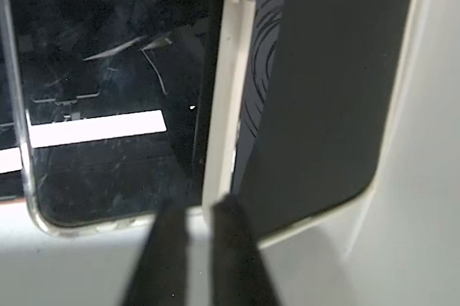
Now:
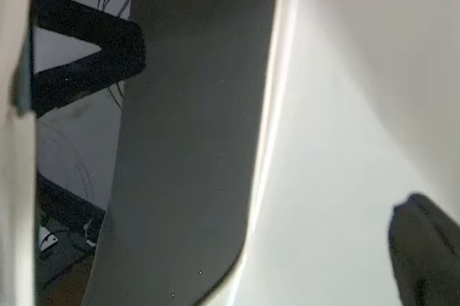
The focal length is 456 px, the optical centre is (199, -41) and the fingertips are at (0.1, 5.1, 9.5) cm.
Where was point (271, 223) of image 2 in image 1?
[400, 159]
